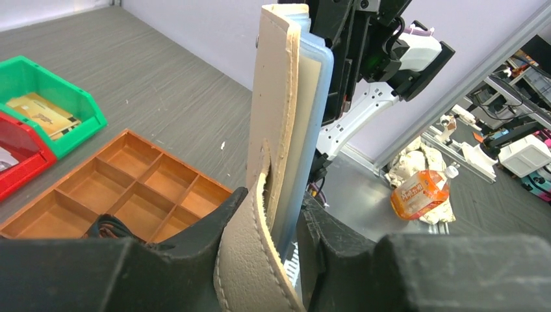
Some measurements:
the tan strap seen at (250, 260) camera range ... 3.0 in
the surface at (310, 207) range from camera ... 4.4 in
depth to the surface at (444, 60) ... 19.1 in
3D dist the surface at (54, 122) to the surface at (306, 220) ... 24.3 in
